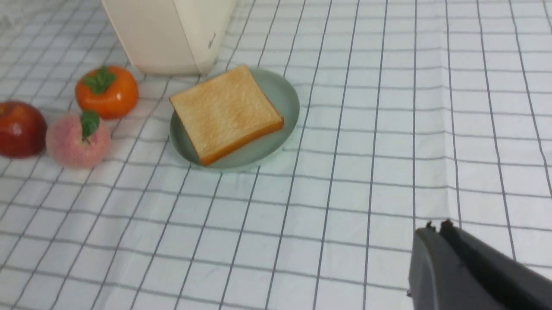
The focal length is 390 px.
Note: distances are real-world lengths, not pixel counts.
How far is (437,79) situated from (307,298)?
1.147 feet

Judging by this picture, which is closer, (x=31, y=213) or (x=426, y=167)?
(x=426, y=167)

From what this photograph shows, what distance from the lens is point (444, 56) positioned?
0.569m

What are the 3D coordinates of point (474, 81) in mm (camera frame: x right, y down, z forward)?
(258, -109, 533)

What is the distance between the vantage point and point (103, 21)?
778 mm

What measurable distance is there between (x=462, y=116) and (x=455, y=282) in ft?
1.532

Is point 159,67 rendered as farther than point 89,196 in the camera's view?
Yes

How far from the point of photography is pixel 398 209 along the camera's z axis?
1.444 feet

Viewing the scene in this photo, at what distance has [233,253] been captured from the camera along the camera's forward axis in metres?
0.442

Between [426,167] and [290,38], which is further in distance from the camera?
[290,38]

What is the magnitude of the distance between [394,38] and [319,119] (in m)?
0.194

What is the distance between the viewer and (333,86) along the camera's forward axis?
1.879 feet

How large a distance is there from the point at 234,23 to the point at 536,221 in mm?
554

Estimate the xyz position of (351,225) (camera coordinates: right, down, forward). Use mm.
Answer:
(75, 71, 438)

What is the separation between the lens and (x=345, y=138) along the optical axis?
20.17 inches

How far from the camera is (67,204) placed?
525 mm

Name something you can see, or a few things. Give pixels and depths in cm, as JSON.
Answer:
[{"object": "mint-green plate", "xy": [282, 92], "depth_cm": 57.0}, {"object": "bread machine", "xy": [168, 34], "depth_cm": 53.7}]

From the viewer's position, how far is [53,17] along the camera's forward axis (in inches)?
32.41
